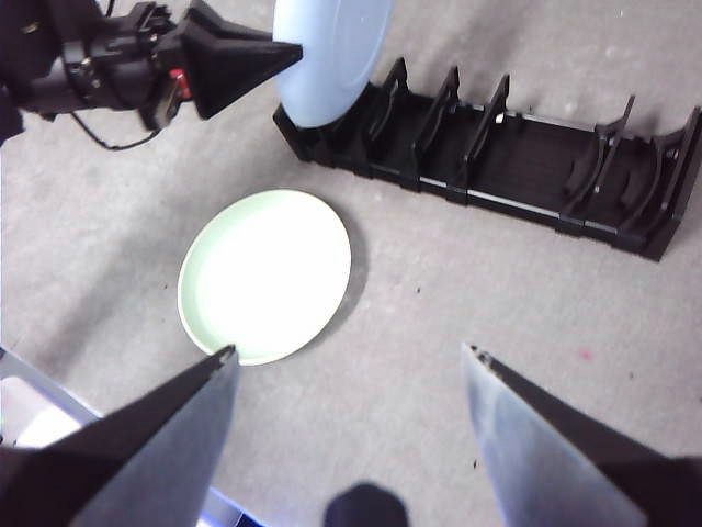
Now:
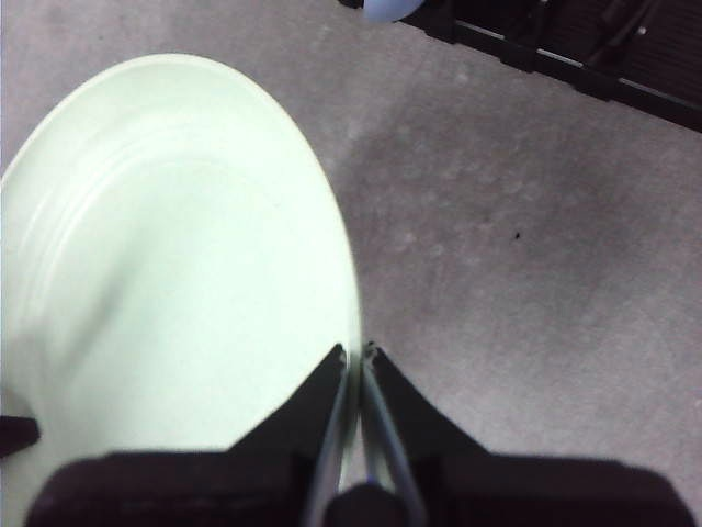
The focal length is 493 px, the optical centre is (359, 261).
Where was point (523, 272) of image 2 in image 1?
[424, 314]
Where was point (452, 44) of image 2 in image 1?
[370, 179]
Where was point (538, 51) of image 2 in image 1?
[420, 179]
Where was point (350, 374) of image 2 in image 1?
on the gripper
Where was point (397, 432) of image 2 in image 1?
on the gripper
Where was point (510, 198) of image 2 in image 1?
[412, 267]
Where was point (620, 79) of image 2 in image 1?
[468, 190]
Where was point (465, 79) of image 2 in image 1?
[380, 199]
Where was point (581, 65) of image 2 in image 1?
[445, 184]
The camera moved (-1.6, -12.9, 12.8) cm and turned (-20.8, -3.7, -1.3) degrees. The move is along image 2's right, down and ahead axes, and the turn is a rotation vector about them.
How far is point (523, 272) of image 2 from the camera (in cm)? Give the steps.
In image 1: (424, 314)
Lens distortion: small
With the camera's turn undone = (424, 314) rotated by (20.8, 3.7, 1.3) degrees = (460, 133)
Shift in y = 133 − 272 = -139 px
Pixels from centre = 133 − 261 = -128 px
Depth = (focal length × move down − pixels from centre × move ahead) ÷ shift = (493 × (-12.9) − (-128) × 12.8) ÷ (-139) = (-6359.7 − (-1638.4)) ÷ (-139) = -4721.3 ÷ (-139) = 34.0 cm
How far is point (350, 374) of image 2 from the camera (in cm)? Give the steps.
In image 1: it moves with the camera, so can't triangulate
Depth ≈ 11.6 cm
